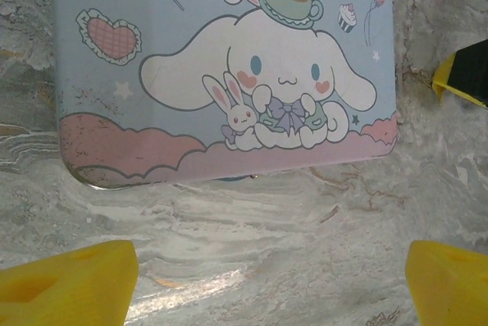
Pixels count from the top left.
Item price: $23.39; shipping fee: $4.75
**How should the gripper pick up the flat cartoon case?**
Grip it gently by opposite edges and keep it level, so the printed surface isn't scratched.

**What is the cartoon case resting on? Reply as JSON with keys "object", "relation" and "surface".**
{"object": "cartoon case", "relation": "on", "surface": "grey marbled surface"}

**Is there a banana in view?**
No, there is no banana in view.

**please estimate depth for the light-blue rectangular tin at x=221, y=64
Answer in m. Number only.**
0.130

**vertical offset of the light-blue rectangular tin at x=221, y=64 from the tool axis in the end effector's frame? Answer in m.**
up by 0.041

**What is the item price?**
$23.39

